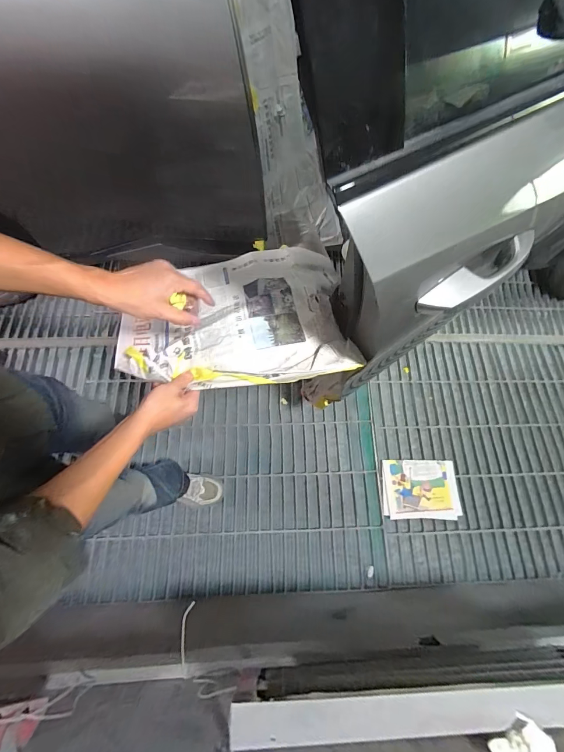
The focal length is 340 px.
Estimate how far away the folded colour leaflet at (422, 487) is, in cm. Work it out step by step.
Endpoints: (381, 490), (458, 490)
Physical span ≈ 28.4 cm
Span in the image = 458 - 381 = 77 px
Depth = focal length * physical span / span in the image = 340 * 28.4 / 77 = 125.4 cm
